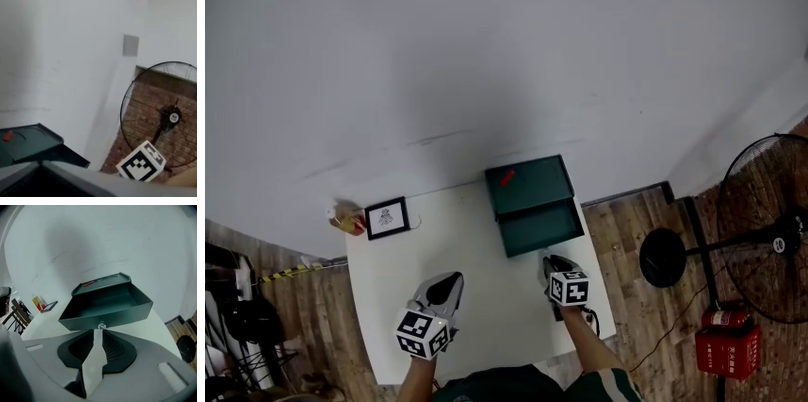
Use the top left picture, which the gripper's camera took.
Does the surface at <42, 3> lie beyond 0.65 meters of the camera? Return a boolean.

false

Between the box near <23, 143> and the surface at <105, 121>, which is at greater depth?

The surface at <105, 121>.

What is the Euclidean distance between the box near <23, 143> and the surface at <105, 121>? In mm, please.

It's about 1196 millimeters.

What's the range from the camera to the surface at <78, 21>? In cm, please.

Roughly 57.1 centimeters.

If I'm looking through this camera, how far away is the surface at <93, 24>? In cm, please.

That's 71.9 centimeters.

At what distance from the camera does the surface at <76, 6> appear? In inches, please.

Estimated at 20.9 inches.

